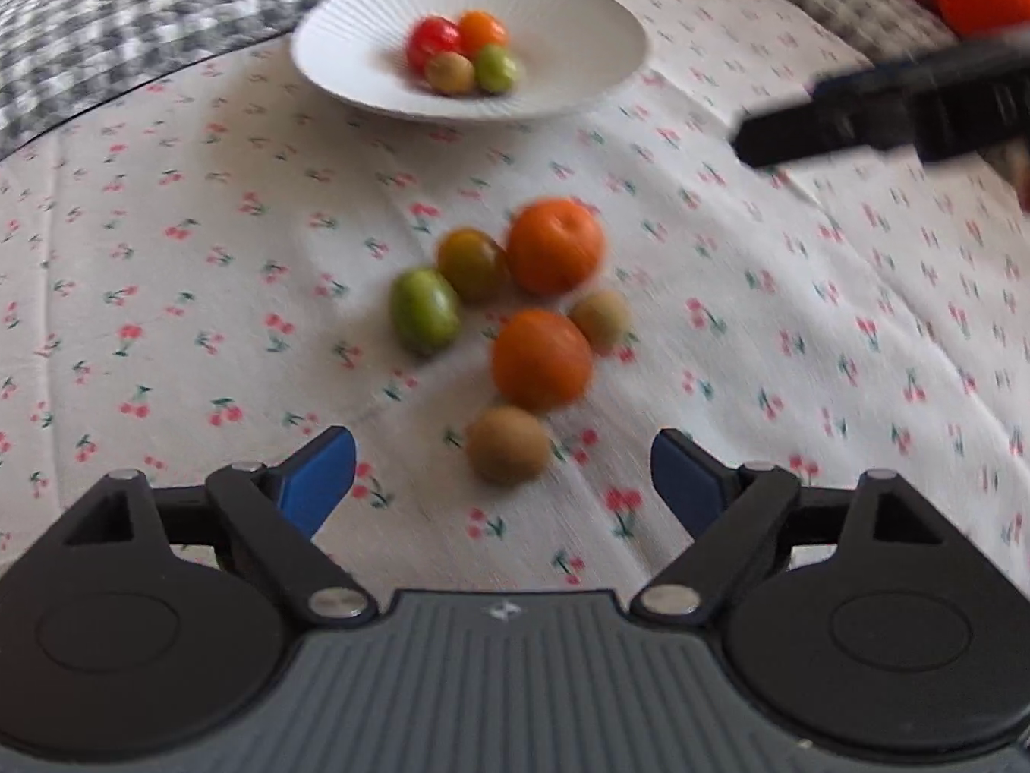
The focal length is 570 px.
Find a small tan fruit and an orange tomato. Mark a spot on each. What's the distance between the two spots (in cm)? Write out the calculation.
Small tan fruit: at (601, 315), depth ≈ 20.7 cm
Orange tomato: at (555, 243), depth ≈ 21.6 cm
Gap in the image plane ≈ 3.2 cm
Depth gap = 21.6 − 20.7 = 0.9 cm
Distance = √(gap in the image plane² + depth gap²) = √(3.2² + 0.9²) = 3.3 cm
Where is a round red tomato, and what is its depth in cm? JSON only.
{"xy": [436, 34], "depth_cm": 31.0}
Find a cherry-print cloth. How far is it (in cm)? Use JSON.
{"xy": [162, 288], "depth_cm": 23.2}
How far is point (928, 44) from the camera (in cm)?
34.8
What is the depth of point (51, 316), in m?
0.217
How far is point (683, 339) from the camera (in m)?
0.227
